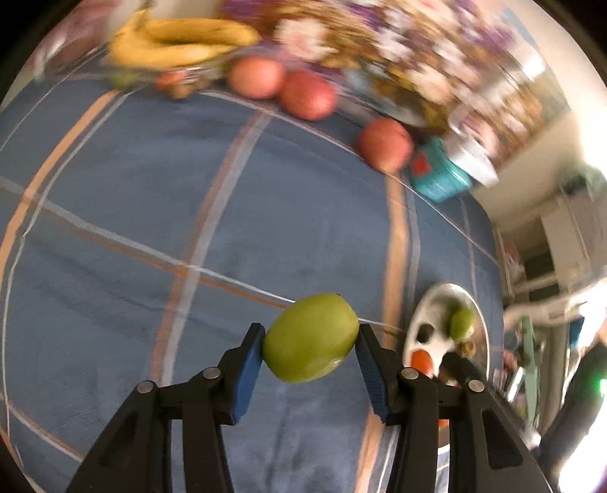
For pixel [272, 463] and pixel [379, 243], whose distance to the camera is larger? Pixel [379, 243] is further.
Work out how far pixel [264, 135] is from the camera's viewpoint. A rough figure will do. I'd estimate 23 centimeters.
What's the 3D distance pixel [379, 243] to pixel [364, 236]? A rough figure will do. Somewhere around 2 centimeters.
